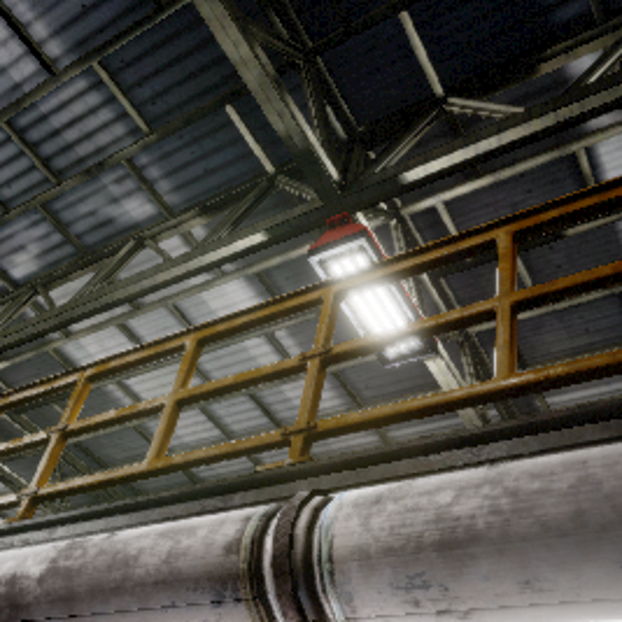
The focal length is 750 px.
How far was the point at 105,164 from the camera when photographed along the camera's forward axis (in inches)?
335

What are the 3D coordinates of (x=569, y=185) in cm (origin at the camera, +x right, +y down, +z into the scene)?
(259, -119, 784)

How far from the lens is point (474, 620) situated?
1960 millimetres

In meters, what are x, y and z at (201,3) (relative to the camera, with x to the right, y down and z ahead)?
(-0.82, -2.23, 6.00)

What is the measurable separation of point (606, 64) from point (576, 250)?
2476 millimetres

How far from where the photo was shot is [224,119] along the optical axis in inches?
315

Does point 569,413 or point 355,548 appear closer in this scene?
point 355,548

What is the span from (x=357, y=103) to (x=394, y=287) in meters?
1.88

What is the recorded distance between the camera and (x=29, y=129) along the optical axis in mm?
8463

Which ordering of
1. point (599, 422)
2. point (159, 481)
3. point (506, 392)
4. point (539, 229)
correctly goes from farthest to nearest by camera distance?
1. point (159, 481)
2. point (539, 229)
3. point (506, 392)
4. point (599, 422)

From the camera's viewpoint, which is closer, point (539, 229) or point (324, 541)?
point (324, 541)

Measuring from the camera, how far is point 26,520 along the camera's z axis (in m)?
4.12

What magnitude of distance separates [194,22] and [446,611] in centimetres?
655

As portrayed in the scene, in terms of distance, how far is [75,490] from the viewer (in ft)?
13.9

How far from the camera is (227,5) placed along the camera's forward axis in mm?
6128

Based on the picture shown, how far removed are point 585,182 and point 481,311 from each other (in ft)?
15.8

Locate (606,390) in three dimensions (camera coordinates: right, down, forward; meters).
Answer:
(3.84, 1.09, 9.72)

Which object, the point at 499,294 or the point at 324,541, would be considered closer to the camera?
the point at 324,541

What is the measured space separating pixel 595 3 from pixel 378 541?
589cm

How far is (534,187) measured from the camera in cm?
793

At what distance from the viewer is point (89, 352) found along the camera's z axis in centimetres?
1096

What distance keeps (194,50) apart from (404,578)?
6.52 m

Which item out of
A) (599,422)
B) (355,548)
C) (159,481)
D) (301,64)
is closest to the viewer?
(355,548)
